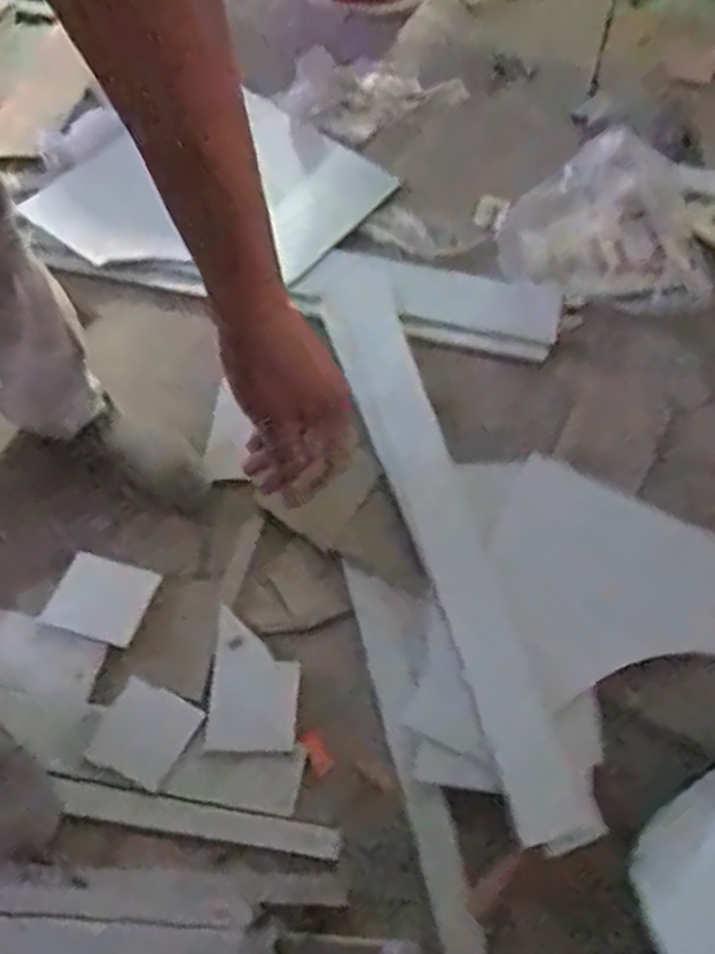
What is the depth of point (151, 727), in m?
0.92
